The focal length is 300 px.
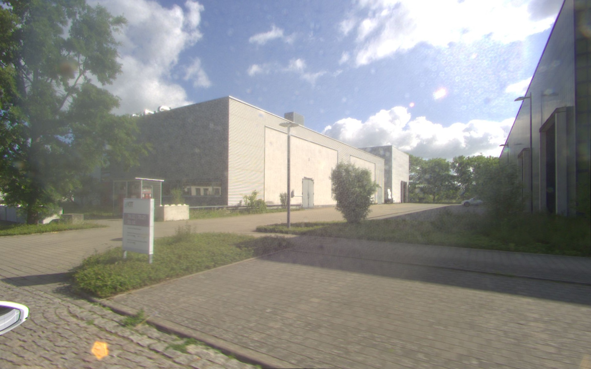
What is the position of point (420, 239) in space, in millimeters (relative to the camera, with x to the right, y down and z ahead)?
(3747, 1434, 9090)

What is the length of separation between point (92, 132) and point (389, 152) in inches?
2364

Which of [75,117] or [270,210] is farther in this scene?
[270,210]

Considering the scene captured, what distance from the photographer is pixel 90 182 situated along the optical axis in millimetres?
26354

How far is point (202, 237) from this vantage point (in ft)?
29.0

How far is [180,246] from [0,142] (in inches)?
326

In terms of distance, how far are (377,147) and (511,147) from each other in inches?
1127

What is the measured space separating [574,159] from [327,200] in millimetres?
26202

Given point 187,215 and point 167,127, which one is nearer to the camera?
point 187,215

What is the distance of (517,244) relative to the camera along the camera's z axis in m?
7.97

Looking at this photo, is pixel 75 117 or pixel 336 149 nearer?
pixel 75 117

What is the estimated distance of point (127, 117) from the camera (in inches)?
519

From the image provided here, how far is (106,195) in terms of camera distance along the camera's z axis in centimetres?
2726

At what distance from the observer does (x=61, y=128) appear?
1279cm

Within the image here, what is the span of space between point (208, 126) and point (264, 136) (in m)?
4.96

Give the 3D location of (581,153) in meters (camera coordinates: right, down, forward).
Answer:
(11.88, -1.46, 12.58)

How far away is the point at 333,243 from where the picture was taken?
9.16m

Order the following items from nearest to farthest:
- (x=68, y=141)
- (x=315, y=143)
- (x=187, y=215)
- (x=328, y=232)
(x=328, y=232) < (x=68, y=141) < (x=187, y=215) < (x=315, y=143)

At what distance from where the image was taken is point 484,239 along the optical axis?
350 inches

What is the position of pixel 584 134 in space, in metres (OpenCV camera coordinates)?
(11.98, -2.22, 12.54)

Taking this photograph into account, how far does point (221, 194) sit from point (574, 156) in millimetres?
24246

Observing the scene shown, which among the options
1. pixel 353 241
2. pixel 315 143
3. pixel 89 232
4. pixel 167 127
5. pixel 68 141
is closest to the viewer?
pixel 353 241

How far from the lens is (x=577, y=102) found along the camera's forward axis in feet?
41.3
